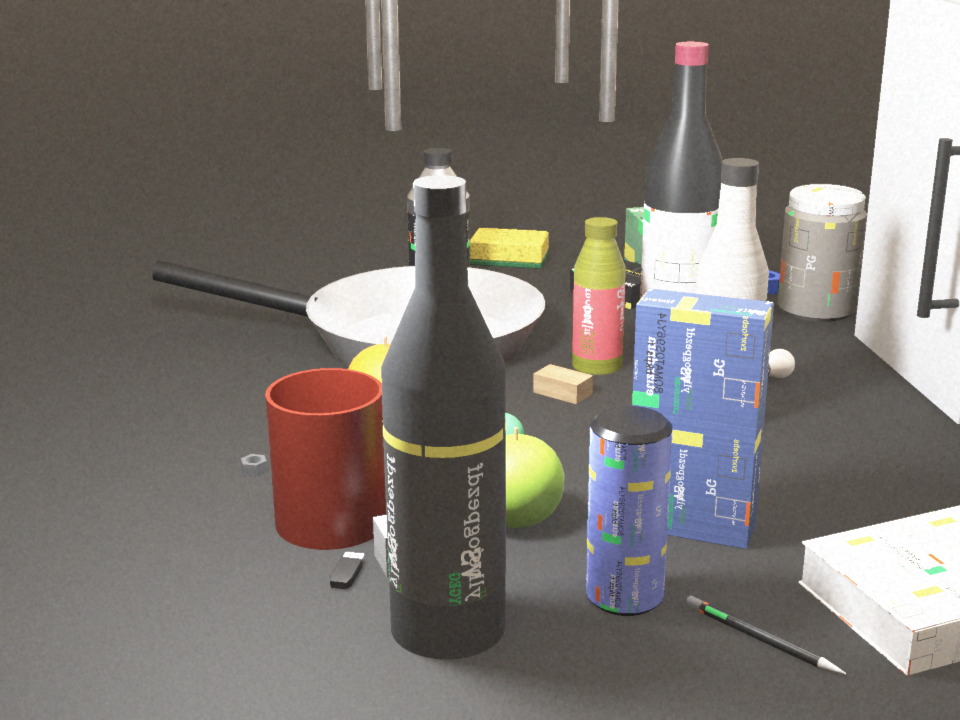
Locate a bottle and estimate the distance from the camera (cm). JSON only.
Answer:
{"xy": [599, 300], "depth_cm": 123.5}

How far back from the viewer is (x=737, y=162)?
108.4cm

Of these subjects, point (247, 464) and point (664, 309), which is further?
point (247, 464)

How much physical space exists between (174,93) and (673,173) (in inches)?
63.68

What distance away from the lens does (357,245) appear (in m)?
1.655

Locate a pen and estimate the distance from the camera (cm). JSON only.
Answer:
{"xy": [761, 634], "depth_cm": 84.8}

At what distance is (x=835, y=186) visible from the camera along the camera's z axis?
4.596 ft

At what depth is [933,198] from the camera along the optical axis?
109.3cm

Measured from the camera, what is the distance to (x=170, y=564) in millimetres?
946

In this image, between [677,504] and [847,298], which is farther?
[847,298]

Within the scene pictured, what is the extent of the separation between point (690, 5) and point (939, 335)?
2791mm

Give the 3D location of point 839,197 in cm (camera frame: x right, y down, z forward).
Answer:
(37.2, -16.8, 136.0)

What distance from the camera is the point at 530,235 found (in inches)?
62.43

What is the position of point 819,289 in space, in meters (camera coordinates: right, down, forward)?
(0.355, -0.074, 1.373)

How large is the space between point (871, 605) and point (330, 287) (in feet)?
2.325

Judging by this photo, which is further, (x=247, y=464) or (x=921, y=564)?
(x=247, y=464)

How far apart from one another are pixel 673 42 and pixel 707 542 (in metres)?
2.372

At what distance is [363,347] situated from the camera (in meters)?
1.232

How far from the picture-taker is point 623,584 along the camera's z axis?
86.6 centimetres
